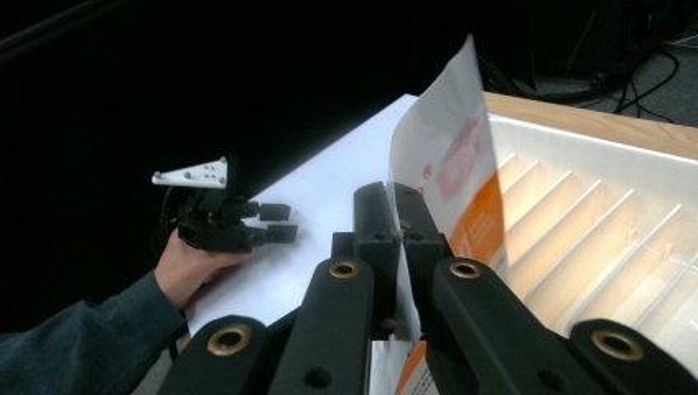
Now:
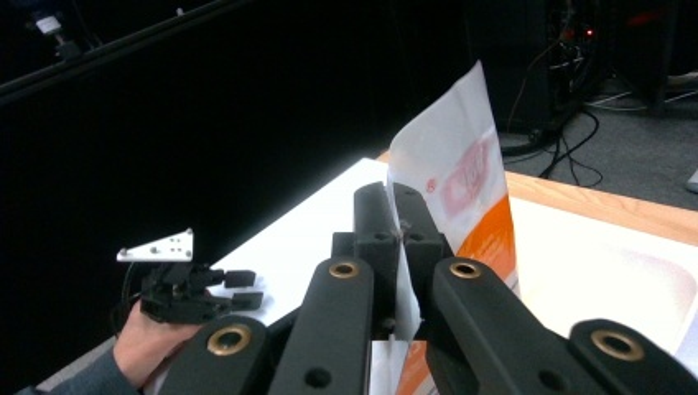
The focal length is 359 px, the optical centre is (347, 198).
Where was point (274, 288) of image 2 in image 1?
[308, 223]
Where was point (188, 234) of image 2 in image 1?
[222, 163]
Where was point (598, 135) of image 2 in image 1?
[676, 79]
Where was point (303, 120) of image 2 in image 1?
[342, 61]
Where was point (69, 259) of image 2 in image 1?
[119, 195]
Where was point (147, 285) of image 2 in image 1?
[183, 211]
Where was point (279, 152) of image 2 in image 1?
[316, 95]
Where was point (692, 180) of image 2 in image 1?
out of view
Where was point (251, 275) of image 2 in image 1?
[285, 210]
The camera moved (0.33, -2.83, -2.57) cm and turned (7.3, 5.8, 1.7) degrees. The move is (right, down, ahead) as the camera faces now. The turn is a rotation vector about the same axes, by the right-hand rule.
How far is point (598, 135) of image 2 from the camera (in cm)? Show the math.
Same point in image 1: (676, 79)
Lens distortion: small
With the camera's turn undone = (676, 79) rotated by (-7.3, -5.8, -1.7) degrees = (603, 127)
Parallax in y = 127 − 135 = -8 px, too small to triangulate
Depth by eye ≈ 154.9 cm
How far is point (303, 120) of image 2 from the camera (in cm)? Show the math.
Same point in image 1: (342, 61)
Lens distortion: small
With the camera's turn undone = (342, 61) rotated by (-7.3, -5.8, -1.7) degrees = (303, 111)
Parallax in y = 111 − 120 = -9 px, too small to triangulate
Depth by eye ≈ 135.6 cm
